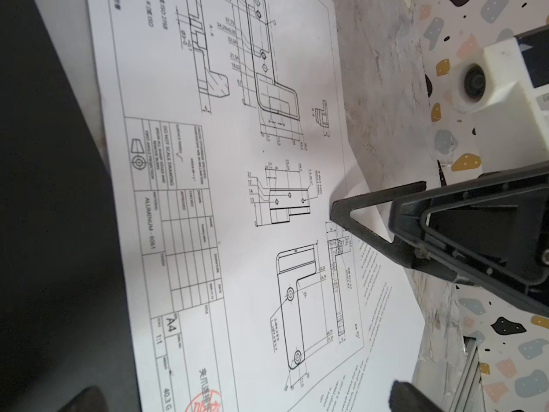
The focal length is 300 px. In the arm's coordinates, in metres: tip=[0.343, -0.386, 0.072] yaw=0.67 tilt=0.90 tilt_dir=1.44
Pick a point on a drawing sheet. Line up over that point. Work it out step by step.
Drawing sheet: pixel (260, 295)
Going straight down, the gripper lands at: (161, 367)
Error right in the image ≈ 0.064 m
Error up in the image ≈ 0.026 m
Image right, in the arm's axes = (cos(yaw), sin(yaw)) = (cos(0.67), sin(0.67)) = (0.784, 0.621)
Image up, in the arm's axes = (-sin(yaw), cos(yaw)) = (-0.621, 0.784)
Move = error right · image right + error up · image up = 0.064 · (0.784, 0.621) + 0.026 · (-0.621, 0.784) = (0.034, 0.060) m
New position = tip + move = (0.343, -0.386) + (0.034, 0.060) = (0.377, -0.326) m
Length of the move = √(0.034² + 0.060²) = 0.069 m
Lined up already (within 0.02 m)? 0.069 ≥ 0.02, so no
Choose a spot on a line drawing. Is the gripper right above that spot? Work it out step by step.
Line drawing: pixel (281, 196)
Going straight down, the gripper lands at: (161, 367)
Error right in the image ≈ 0.083 m
Error up in the image ≈ 0.086 m
Image right, in the arm's axes = (cos(yaw), sin(yaw)) = (cos(0.67), sin(0.67)) = (0.784, 0.621)
Image up, in the arm's axes = (-sin(yaw), cos(yaw)) = (-0.621, 0.784)
Move = error right · image right + error up · image up = 0.083 · (0.784, 0.621) + 0.086 · (-0.621, 0.784) = (0.012, 0.119) m
New position = tip + move = (0.343, -0.386) + (0.012, 0.119) = (0.355, -0.267) m
Length of the move = √(0.012² + 0.119²) = 0.120 m
Lined up (within 0.02 m)? 0.120 ≥ 0.02, so no
